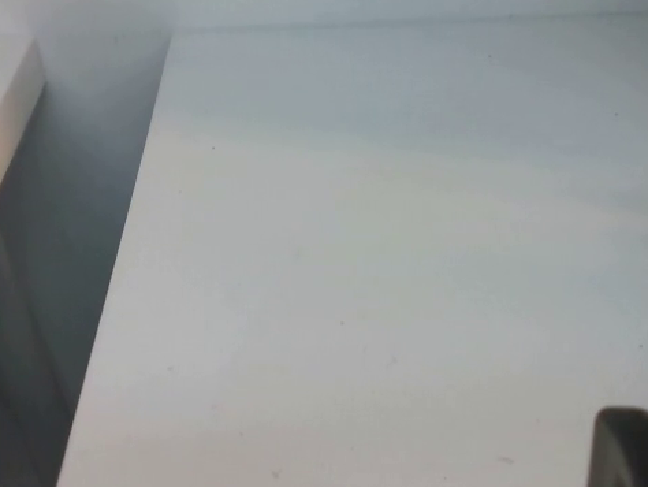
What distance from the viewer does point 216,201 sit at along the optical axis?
1.391 feet

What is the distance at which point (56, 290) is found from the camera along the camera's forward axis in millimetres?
726

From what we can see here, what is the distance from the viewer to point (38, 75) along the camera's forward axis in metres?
0.585

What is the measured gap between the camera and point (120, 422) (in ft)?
1.032

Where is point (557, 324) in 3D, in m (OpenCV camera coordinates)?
(0.099, 0.035, 0.350)

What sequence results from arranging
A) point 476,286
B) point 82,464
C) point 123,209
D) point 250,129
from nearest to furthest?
point 82,464, point 476,286, point 250,129, point 123,209

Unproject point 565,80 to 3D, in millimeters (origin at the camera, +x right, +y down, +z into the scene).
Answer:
(150, -102, 516)

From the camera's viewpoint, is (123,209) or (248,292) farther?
(123,209)

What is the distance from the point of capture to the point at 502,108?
0.491m

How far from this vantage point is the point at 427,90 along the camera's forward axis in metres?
0.510

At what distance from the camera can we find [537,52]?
1.788ft

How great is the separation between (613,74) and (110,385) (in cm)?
36.5

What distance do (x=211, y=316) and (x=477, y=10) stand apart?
1.101 ft

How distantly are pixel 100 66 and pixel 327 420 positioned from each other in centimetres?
37.9

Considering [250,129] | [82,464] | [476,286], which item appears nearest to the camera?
[82,464]

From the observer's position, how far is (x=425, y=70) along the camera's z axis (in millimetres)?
530

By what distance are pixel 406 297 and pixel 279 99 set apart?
19.1cm

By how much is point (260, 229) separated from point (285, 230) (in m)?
0.012

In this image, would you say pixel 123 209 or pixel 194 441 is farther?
pixel 123 209

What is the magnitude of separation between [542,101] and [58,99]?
0.345 meters

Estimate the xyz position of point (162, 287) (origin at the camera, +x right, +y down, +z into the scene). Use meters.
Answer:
(-0.073, 0.020, 0.373)

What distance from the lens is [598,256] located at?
38.4 cm
